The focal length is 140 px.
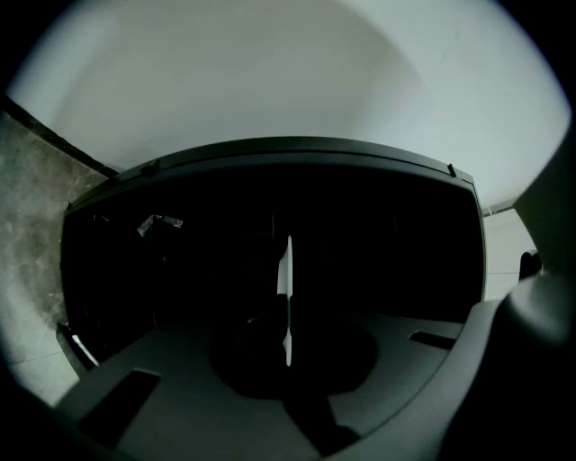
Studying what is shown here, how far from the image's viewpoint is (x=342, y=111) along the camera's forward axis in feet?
0.706

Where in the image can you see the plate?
(285, 270)
